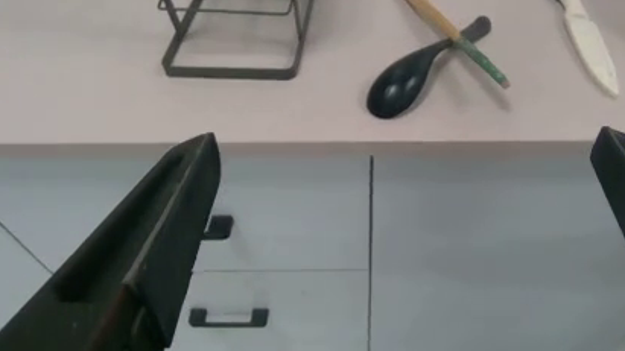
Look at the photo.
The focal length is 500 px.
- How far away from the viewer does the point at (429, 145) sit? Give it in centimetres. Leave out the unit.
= 38.1
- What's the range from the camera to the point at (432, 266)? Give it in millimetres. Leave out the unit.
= 572
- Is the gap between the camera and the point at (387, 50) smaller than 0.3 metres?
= no
